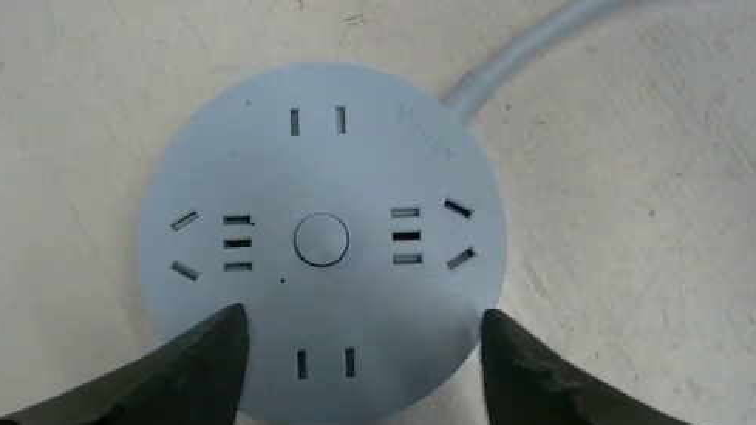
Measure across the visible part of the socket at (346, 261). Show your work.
True span ≈ 9.9 cm
Endpoints: (192, 119), (460, 366)
Apparent span = √((460 - 192)² + (366 - 119)²) = 364 px
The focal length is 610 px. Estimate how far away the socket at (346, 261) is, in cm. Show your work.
Distance = focal length × true span / apparent span = 610 × 9.9 / 364 = 16.6 cm
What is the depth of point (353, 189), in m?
0.163
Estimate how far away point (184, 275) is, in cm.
16.0
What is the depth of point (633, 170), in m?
0.193
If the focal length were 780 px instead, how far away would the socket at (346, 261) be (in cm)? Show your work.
Distance = focal length × true span / apparent span = 780 × 9.9 / 364 = 21.2 cm
